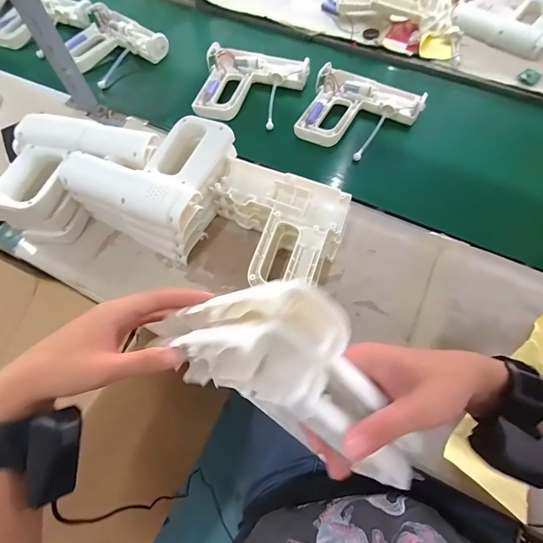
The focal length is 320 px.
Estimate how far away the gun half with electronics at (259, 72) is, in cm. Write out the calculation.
Endpoints: (206, 55), (309, 75)
Real size ≈ 22.0 cm
Size in the image = sqrt((309 - 206)^2 + (75 - 55)^2) = 105 px
Depth = focal length * real size / size in the image = 320 * 22.0 / 105 = 67.0 cm
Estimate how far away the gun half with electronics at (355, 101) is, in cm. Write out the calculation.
Endpoints: (316, 79), (416, 120)
Real size ≈ 21.0 cm
Size in the image = sqrt((416 - 316)^2 + (120 - 79)^2) = 108 px
Depth = focal length * real size / size in the image = 320 * 21.0 / 108 = 62.2 cm
